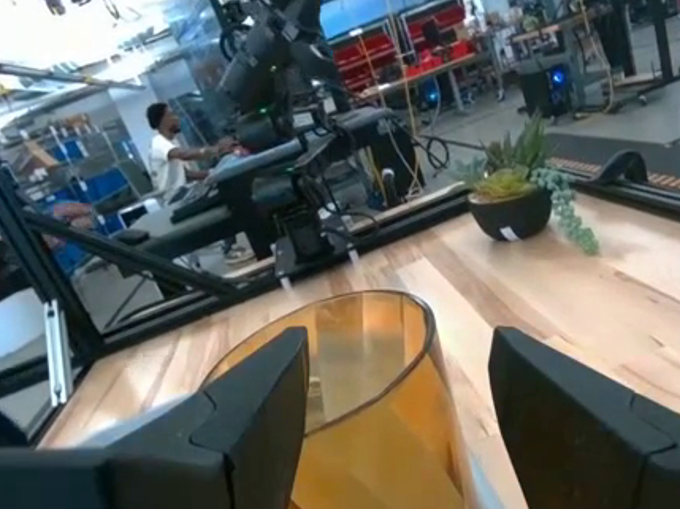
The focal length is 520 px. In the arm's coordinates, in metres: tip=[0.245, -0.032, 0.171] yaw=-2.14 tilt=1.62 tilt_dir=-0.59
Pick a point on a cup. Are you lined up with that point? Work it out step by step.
Cup: pixel (354, 378)
Where the gripper would land if lowered vertically: below the image
Offset right in the image ≈ -0.026 m
Offset up in the image ≈ 0.075 m
Image right, in the arm's axes = (cos(yaw), sin(yaw)) = (cos(-2.14), sin(-2.14)) = (-0.539, -0.842)
Image up, in the arm's axes = (-sin(yaw), cos(yaw)) = (0.842, -0.539)
Move = offset right × image right + offset up × image up = -0.026 × (-0.539, -0.842) + 0.075 × (0.842, -0.539) = (0.077, -0.019) m
New position = tip + move = (0.245, -0.032) + (0.077, -0.019) = (0.322, -0.051) m
Length of the move = √(0.077² + (-0.019)²) = 0.079 m
Lined up (within 0.02 m)? 0.079 ≥ 0.02, so no
